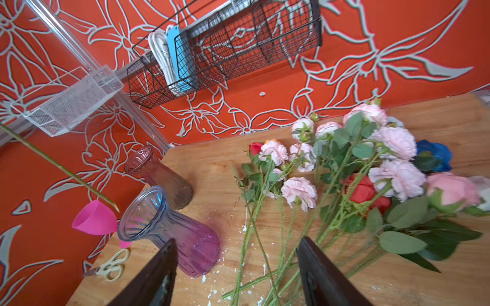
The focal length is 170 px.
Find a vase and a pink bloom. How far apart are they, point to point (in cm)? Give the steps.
Vase: at (198, 256), depth ~ 37.8 cm
Pink bloom: at (296, 189), depth ~ 38.5 cm
Difference across the image ~ 25.9 cm
Depth difference = 38.5 - 37.8 = 0.7 cm
Total distance = sqrt(difference across the image**2 + depth difference**2) = sqrt(25.9**2 + 0.7**2) = 25.9 cm
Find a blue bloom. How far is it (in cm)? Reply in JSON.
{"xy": [438, 149], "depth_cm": 32.1}
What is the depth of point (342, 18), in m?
0.415
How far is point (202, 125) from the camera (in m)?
0.799
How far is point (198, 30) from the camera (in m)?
0.488
